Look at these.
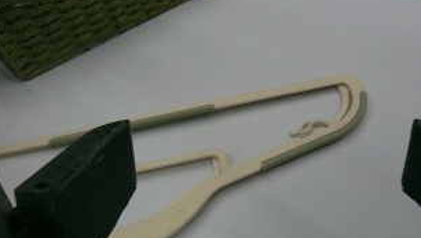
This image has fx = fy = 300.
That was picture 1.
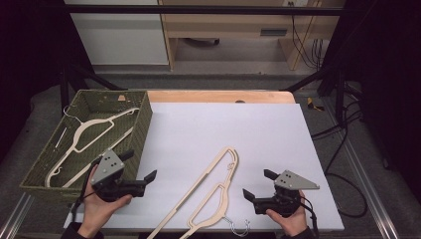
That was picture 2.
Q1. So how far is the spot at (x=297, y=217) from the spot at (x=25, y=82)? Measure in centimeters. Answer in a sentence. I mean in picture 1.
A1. The estimated distance from the spot at (x=25, y=82) to the spot at (x=297, y=217) is 35.2 centimetres.

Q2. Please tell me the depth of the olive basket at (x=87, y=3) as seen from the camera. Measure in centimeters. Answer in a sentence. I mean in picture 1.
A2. The distance between the lens and the olive basket at (x=87, y=3) is 38.3 centimetres.

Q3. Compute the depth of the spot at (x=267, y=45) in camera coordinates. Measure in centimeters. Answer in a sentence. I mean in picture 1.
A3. The spot at (x=267, y=45) lies at roughly 34.5 centimetres from the camera.

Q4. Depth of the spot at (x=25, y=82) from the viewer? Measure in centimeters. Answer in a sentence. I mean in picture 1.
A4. The spot at (x=25, y=82) is at a depth of 37.9 centimetres.

